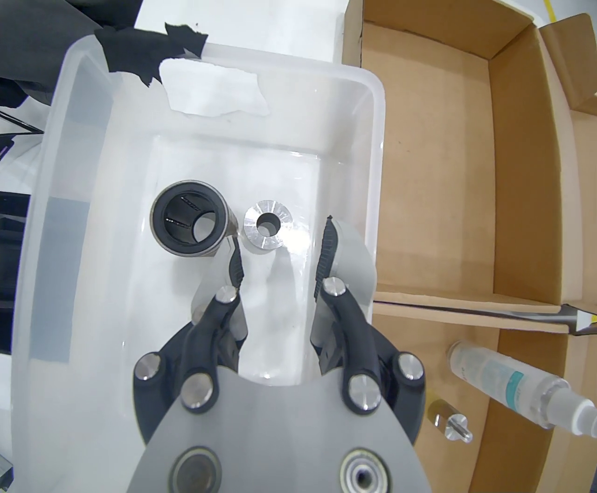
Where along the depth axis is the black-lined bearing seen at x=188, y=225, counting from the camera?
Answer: ~19.6 cm
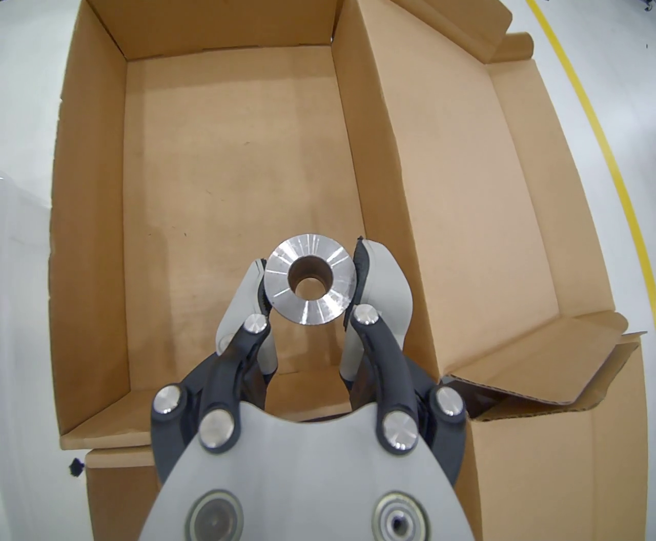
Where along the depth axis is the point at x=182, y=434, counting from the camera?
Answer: ~6.1 cm
